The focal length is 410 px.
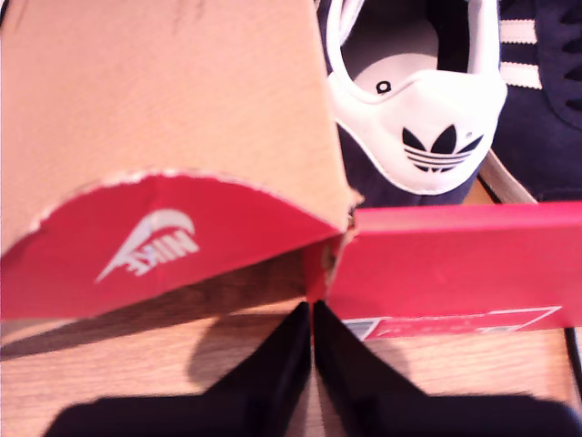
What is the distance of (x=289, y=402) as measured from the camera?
9.1 cm

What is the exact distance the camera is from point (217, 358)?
0.182 metres

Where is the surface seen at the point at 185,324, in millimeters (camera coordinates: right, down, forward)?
(-53, 44, 187)

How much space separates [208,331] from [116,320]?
0.134 ft

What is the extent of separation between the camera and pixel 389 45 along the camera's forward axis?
0.676ft

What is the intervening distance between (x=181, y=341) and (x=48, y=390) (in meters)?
0.055

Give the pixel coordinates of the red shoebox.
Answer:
(455, 259)

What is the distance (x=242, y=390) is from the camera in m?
0.080

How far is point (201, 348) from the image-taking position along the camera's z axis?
0.183m

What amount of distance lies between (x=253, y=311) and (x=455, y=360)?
0.095 meters

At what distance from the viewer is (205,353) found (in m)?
0.182

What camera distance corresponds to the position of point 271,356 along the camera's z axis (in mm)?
95

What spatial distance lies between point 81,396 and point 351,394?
0.464 ft

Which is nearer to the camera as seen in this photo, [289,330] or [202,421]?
[202,421]

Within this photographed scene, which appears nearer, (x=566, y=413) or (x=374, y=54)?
(x=566, y=413)

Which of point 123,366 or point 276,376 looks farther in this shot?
point 123,366

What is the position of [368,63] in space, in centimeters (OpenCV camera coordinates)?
(3.4, -8.2, 20.6)

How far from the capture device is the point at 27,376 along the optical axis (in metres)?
0.171
